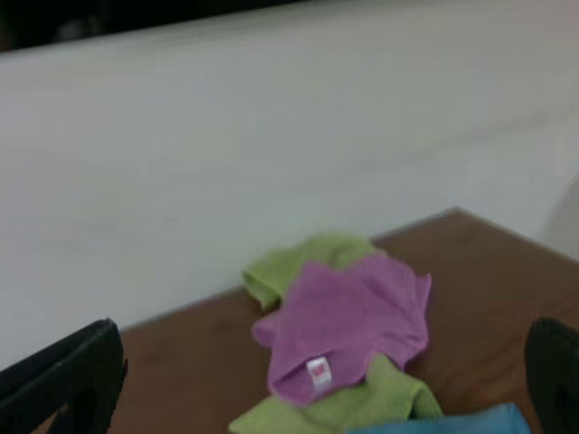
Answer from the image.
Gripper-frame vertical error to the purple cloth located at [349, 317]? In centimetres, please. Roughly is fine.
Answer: 21 centimetres down
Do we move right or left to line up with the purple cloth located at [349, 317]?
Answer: Right
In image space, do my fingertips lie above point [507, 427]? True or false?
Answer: True
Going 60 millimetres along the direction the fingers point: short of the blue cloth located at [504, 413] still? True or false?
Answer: True
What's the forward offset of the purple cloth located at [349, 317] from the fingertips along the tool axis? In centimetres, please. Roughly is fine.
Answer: 26 centimetres
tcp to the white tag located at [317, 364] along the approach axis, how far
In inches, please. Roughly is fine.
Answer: 8 inches
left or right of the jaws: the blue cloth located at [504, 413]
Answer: Right
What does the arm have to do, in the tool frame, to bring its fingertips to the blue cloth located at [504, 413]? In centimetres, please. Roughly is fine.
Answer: 13 centimetres right, 19 centimetres down and 13 centimetres forward
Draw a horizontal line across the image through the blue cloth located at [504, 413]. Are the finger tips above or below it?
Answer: Above
